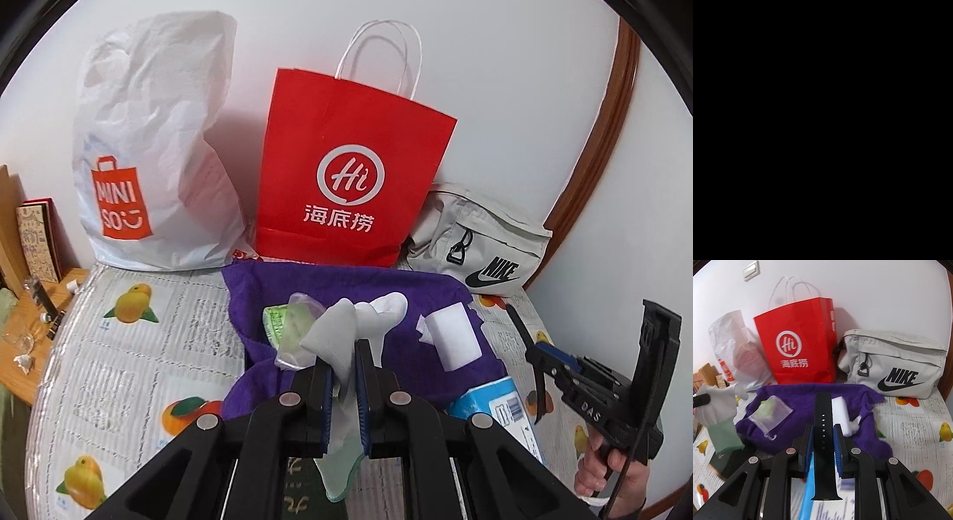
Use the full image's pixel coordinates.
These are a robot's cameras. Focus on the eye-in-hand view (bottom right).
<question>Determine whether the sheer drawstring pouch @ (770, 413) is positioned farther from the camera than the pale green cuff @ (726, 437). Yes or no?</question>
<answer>Yes.</answer>
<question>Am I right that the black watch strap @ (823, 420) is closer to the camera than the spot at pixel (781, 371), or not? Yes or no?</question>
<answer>Yes.</answer>
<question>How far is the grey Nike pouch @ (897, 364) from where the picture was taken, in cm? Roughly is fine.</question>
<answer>27 cm.</answer>
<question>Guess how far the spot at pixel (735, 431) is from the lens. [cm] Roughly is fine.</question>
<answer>18 cm.</answer>
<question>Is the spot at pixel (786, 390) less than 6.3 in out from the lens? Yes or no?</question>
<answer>No.</answer>
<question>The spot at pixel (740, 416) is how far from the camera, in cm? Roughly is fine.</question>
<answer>35 cm.</answer>
